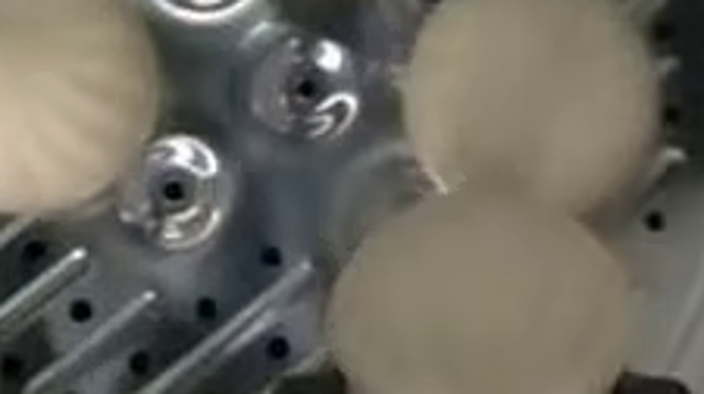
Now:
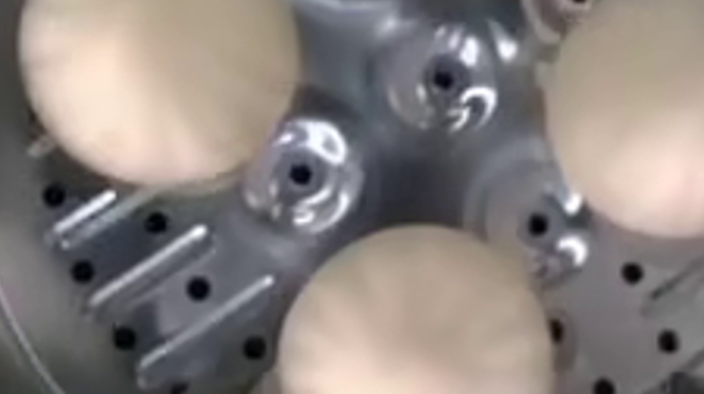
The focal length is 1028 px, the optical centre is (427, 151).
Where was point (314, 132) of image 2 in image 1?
[182, 150]
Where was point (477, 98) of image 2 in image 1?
[339, 104]
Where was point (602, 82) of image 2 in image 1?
[454, 79]
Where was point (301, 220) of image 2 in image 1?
[173, 236]
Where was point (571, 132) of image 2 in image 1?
[429, 131]
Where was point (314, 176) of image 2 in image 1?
[186, 192]
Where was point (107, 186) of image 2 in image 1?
out of view
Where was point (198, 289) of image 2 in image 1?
[80, 310]
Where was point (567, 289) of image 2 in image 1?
hidden
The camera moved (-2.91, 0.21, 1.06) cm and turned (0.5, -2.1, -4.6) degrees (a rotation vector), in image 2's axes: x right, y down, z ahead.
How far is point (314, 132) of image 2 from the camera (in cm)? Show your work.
Same point in image 1: (182, 150)
Lens distortion: small
With the camera's turn undone = (182, 150) rotated by (-0.5, 2.1, 4.6) degrees = (222, 141)
Disparity in x = 222 − 314 = -92 px
Pixels from centre = 222 − 427 = -205 px
Depth = (focal length × move right − pixels from centre × move ahead) ÷ disparity = (1028 × (-2.91) − (-205) × 1.06) ÷ (-92) = (-2991.48 − (-217.3)) ÷ (-92) = -2774.18 ÷ (-92) = 30.2 cm
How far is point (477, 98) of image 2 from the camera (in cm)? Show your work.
Same point in image 1: (339, 104)
Lens distortion: small
With the camera's turn undone = (339, 104) rotated by (-0.5, 2.1, 4.6) degrees = (381, 108)
Disparity in x = 381 − 477 = -96 px
Pixels from centre = 381 − 427 = -46 px
Depth = (focal length × move right − pixels from centre × move ahead) ÷ disparity = (1028 × (-2.91) − (-46) × 1.06) ÷ (-96) = (-2991.48 − (-48.76)) ÷ (-96) = -2942.72 ÷ (-96) = 30.7 cm
